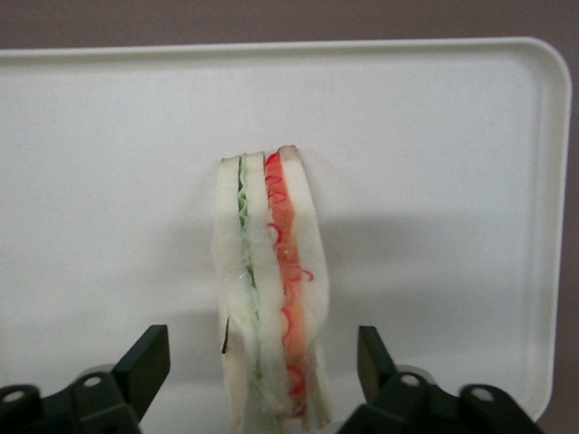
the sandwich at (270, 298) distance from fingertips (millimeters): 20
